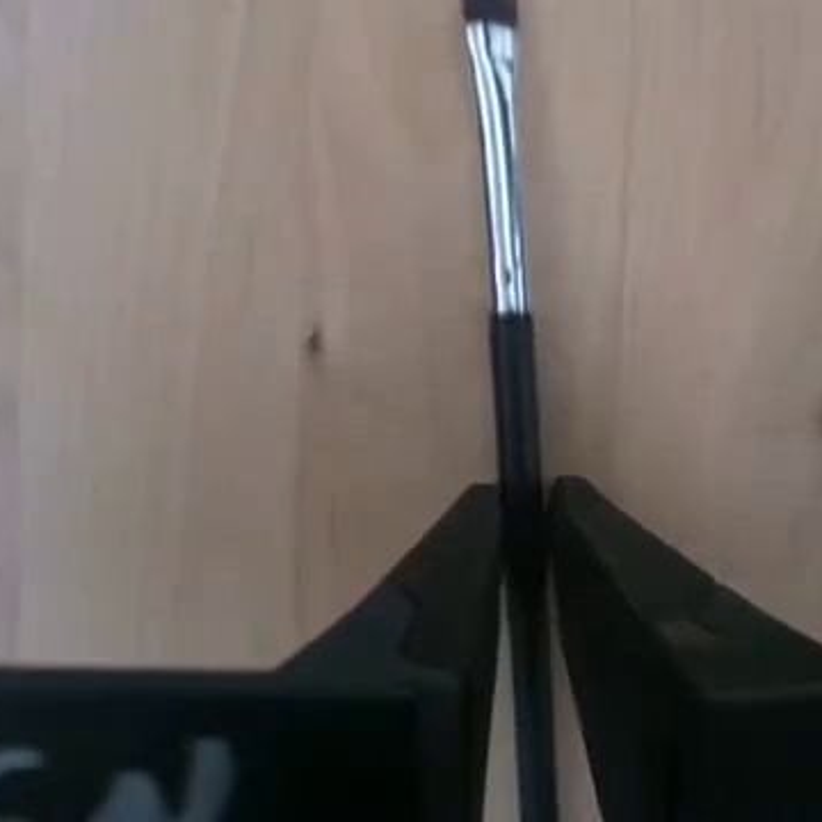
> What's the distance from the claw tips to the thin makeup brush at (533, 754) in cm? Just the number.
2.9
